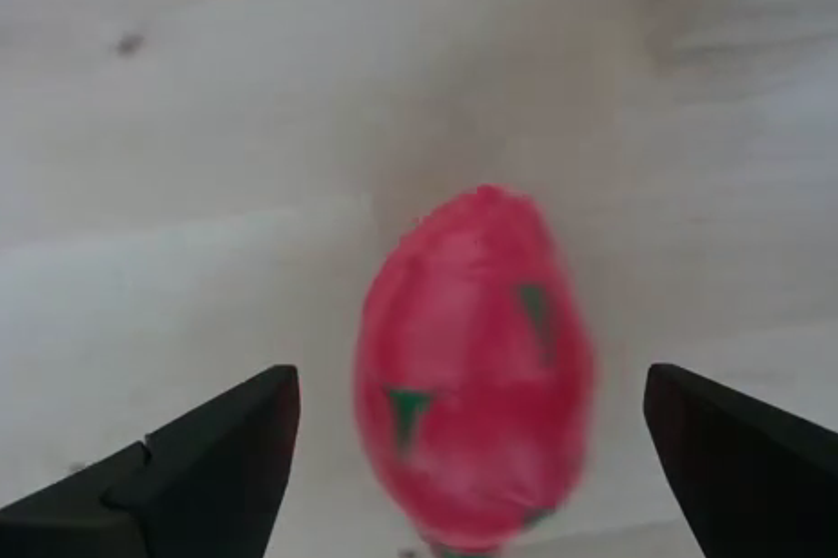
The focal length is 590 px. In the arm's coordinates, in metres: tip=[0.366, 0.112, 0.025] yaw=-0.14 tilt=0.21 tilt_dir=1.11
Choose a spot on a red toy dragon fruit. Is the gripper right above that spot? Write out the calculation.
Red toy dragon fruit: pixel (474, 359)
Where the gripper would land: (478, 395)
Gap right in the image ≈ -0.001 m
Gap up in the image ≈ 0.009 m
Image right, in the arm's axes = (cos(yaw), sin(yaw)) = (cos(-0.14), sin(-0.14)) = (0.990, -0.140)
Image up, in the arm's axes = (-sin(yaw), cos(yaw)) = (0.140, 0.990)
Move = gap right × image right + gap up × image up = -0.001 × (0.990, -0.140) + 0.009 × (0.140, 0.990) = (0.000, 0.009) m
New position = tip + move = (0.366, 0.112) + (0.000, 0.009) = (0.366, 0.121) m
Distance to move = √(0.000² + 0.009²) = 0.009 m
Lined up (within 0.02 m)? 0.009 < 0.02, so yes
